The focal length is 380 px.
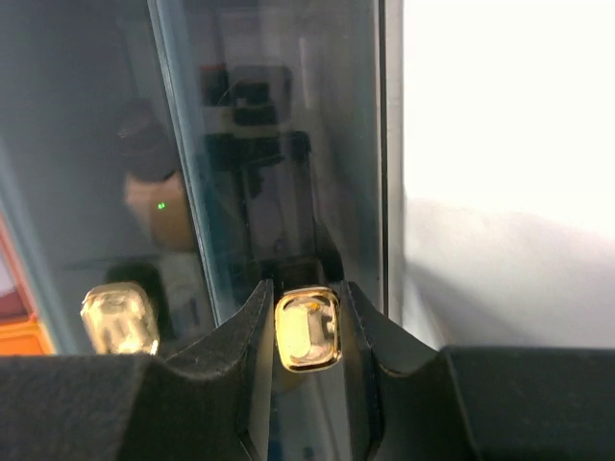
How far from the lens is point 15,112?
0.14 metres

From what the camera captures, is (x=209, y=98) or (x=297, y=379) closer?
(x=209, y=98)

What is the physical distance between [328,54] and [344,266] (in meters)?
0.08

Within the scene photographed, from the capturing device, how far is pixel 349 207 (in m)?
0.15

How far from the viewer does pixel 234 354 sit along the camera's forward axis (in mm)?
79

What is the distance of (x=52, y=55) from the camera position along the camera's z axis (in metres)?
0.13

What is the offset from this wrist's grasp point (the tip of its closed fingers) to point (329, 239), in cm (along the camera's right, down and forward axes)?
(0.9, -2.1, 0.9)

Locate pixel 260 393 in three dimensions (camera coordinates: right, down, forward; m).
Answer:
(-0.012, 0.038, 0.090)

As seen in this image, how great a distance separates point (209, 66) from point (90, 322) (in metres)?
0.12

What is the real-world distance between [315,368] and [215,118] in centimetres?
9.9

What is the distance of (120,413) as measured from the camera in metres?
0.03

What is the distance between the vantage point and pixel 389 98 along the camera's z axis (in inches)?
5.31

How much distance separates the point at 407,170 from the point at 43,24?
13.4 centimetres

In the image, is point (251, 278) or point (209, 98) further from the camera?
point (251, 278)

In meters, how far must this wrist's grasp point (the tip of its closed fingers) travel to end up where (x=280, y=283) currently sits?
0.01

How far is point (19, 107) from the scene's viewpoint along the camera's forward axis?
13.5 cm

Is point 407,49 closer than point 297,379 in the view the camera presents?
Yes

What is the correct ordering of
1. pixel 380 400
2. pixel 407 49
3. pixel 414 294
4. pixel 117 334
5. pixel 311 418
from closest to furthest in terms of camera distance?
pixel 380 400 < pixel 407 49 < pixel 414 294 < pixel 117 334 < pixel 311 418

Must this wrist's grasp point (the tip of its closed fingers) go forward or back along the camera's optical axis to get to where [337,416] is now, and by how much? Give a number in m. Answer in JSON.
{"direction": "forward", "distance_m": 0.039}

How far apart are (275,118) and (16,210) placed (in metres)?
0.11

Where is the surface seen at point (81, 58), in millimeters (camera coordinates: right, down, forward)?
(-82, -62, 132)

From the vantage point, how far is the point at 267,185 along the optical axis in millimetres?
149

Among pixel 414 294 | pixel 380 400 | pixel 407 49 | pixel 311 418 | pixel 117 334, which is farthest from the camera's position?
pixel 311 418

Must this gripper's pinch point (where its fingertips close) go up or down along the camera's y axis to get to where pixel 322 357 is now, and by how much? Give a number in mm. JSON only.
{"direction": "down", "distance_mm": 22}

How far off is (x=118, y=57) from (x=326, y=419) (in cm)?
18.2

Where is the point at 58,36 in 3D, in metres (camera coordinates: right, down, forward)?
(-0.087, -0.068, 0.129)

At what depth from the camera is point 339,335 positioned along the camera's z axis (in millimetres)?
138
